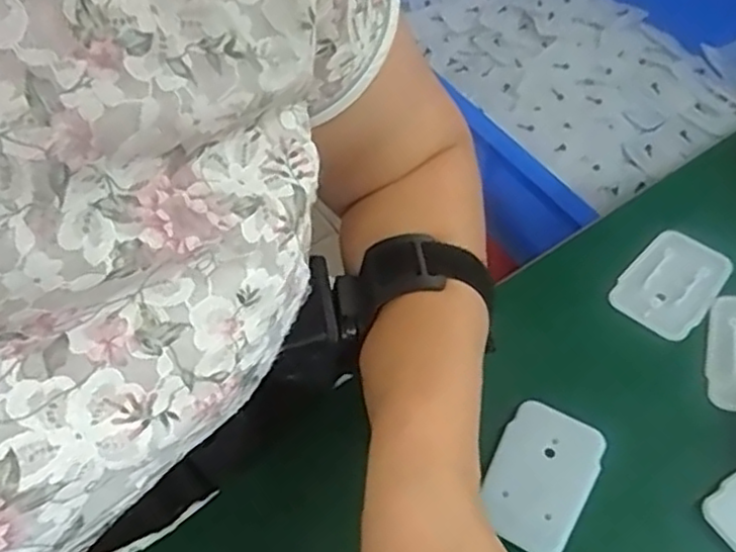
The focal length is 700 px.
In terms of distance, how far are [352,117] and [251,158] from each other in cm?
9.8

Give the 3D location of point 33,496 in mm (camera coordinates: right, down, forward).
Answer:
(-101, 67, 209)

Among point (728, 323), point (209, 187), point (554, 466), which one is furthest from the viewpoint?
point (728, 323)

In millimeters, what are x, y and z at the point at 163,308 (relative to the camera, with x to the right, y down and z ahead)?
(-67, 11, 227)

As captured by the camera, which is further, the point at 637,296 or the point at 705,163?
the point at 705,163

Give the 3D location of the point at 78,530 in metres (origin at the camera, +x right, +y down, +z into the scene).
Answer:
(-0.098, 0.086, 0.236)

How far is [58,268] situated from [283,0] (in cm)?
10.3

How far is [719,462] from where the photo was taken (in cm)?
36.9

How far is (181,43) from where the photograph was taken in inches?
7.60

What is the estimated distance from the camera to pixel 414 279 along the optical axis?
30.5 centimetres

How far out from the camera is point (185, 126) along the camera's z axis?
0.197 metres

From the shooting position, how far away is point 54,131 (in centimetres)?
16.9

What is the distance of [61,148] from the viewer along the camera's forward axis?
0.171 meters

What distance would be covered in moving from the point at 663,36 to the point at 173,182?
0.764 metres

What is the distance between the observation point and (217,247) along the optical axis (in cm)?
22.3

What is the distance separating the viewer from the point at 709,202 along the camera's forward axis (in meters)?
0.450

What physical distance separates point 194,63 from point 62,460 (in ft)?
0.416

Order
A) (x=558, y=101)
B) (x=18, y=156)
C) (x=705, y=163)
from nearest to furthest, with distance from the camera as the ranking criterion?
(x=18, y=156) → (x=705, y=163) → (x=558, y=101)

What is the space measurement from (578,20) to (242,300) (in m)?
0.723

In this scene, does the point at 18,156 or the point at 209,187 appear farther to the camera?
the point at 209,187

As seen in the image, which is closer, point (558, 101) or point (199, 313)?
point (199, 313)

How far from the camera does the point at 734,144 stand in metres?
0.453

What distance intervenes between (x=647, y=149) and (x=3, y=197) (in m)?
0.706
